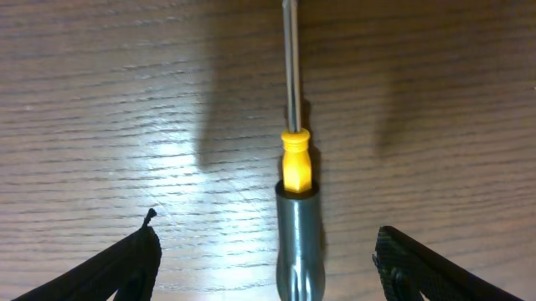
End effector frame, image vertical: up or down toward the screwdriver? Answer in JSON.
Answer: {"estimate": "down"}
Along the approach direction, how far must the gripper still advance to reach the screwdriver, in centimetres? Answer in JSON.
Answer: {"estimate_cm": 1.5}
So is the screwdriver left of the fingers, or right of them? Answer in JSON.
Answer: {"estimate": "right"}
